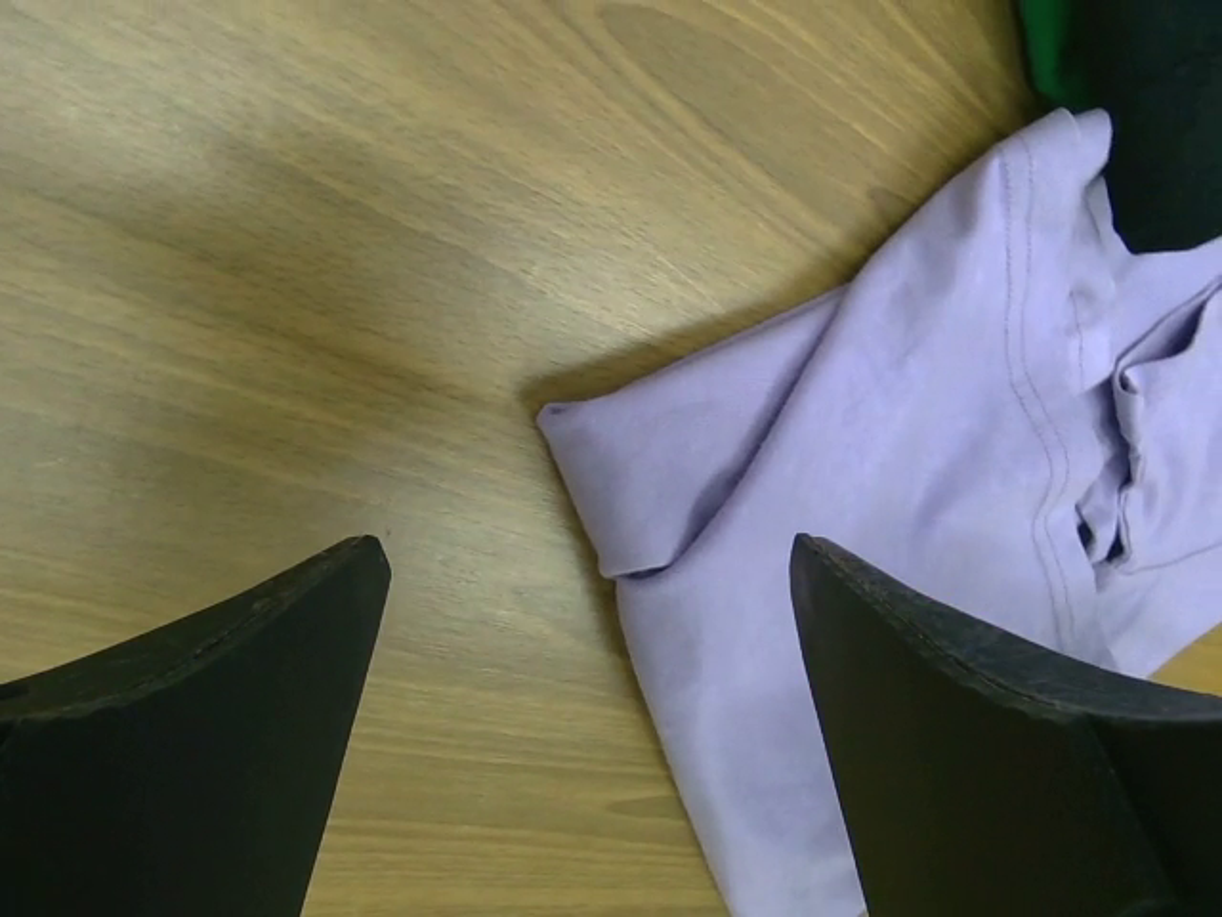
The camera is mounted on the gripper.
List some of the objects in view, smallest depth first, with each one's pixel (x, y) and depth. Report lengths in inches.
- dark green object: [1056, 73]; 8.6 in
- lavender cloth: [1011, 411]; 10.5 in

